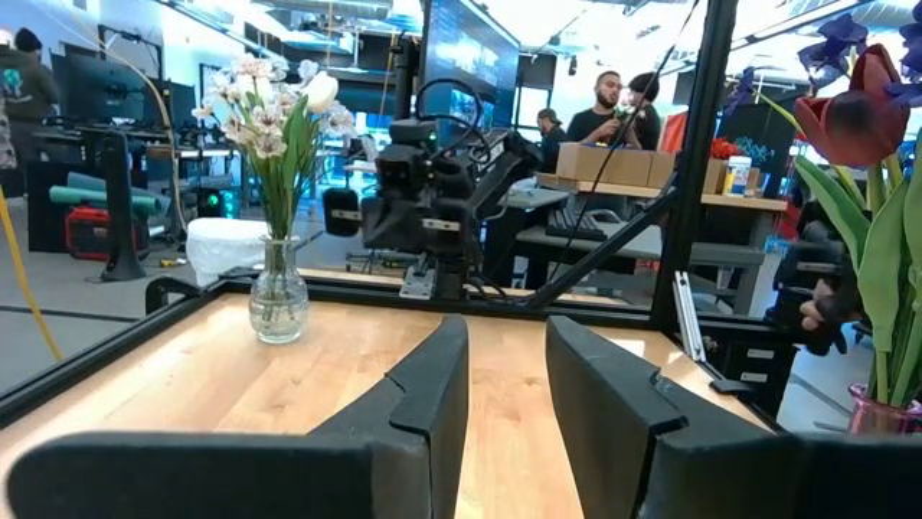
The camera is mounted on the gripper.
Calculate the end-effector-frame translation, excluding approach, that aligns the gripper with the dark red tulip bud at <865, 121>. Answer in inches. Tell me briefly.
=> Translate 6.9 inches to the right and 1.8 inches up.
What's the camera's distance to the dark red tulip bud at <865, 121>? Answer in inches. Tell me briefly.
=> It's 8.4 inches away.
